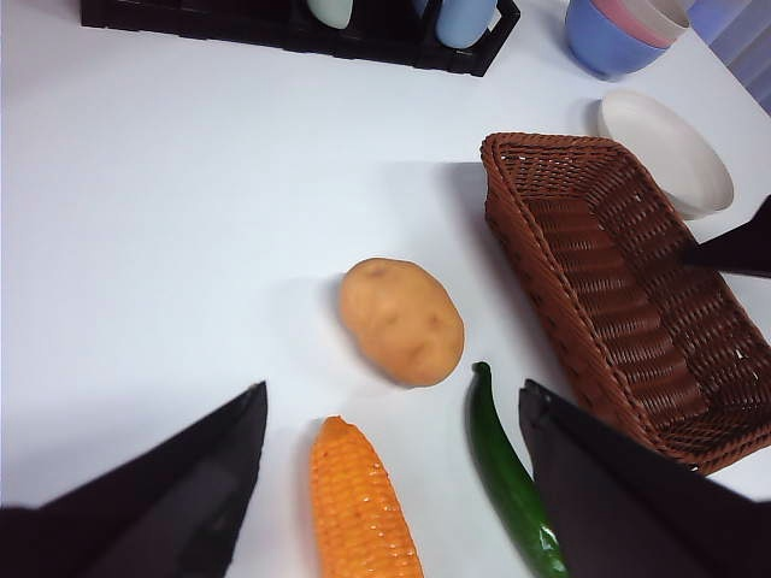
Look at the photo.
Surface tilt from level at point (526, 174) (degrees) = 76
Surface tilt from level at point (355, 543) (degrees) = 32
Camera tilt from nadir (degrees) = 40
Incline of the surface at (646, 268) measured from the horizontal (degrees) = 78
